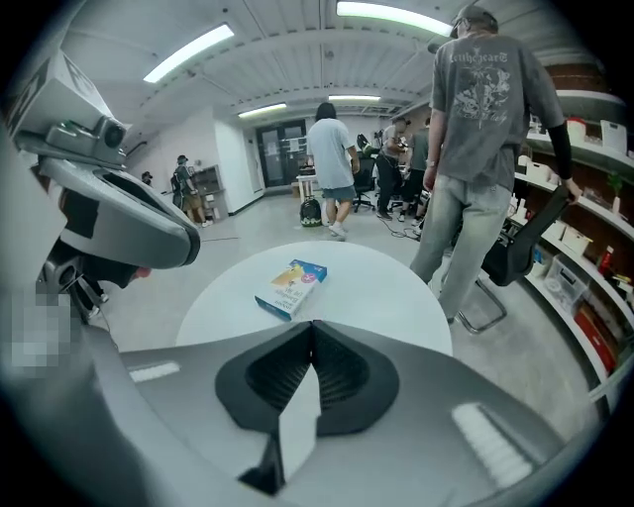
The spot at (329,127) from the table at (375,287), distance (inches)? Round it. Best guess: 66 in.
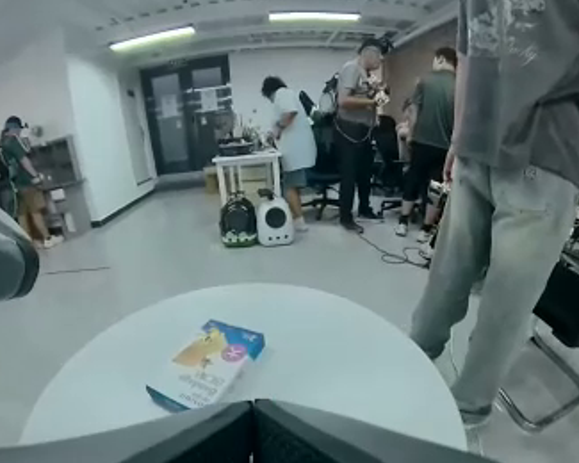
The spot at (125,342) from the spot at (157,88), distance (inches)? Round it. Best guess: 229 in.
